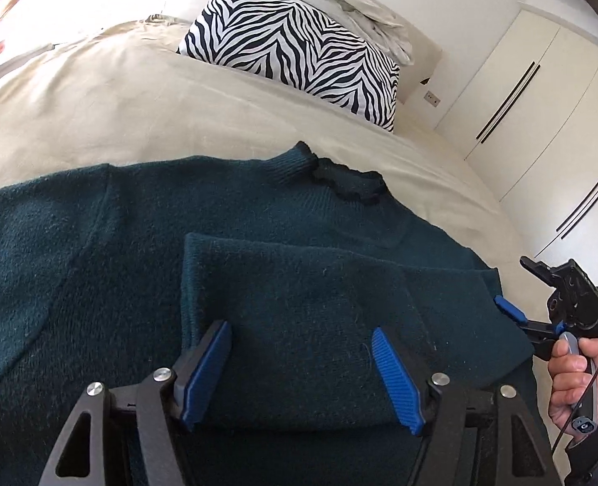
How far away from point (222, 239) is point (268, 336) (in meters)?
0.054

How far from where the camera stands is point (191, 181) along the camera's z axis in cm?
15.0

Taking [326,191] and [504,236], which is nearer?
[326,191]

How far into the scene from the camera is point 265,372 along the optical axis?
0.326 feet

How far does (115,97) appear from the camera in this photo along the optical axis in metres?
0.196

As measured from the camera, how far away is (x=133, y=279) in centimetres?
10.2

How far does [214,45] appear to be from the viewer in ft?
1.402

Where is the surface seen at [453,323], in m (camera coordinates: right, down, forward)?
(0.133, 0.067, 0.182)

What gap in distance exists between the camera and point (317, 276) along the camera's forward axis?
0.138 m

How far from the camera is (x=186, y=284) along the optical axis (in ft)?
0.360

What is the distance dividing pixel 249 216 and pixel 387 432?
15.1 cm

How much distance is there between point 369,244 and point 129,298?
0.556 ft

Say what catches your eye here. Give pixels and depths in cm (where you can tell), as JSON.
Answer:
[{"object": "beige bed", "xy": [92, 109]}, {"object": "zebra-striped pillow", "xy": [293, 41], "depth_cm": 46.9}, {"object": "dark teal sweater", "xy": [92, 262], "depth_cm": 9.3}]

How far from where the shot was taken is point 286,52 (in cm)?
47.4

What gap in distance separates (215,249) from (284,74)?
552mm

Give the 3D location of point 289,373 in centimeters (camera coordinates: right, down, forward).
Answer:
(-0.4, 5.7, 10.3)

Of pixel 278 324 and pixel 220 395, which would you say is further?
pixel 278 324
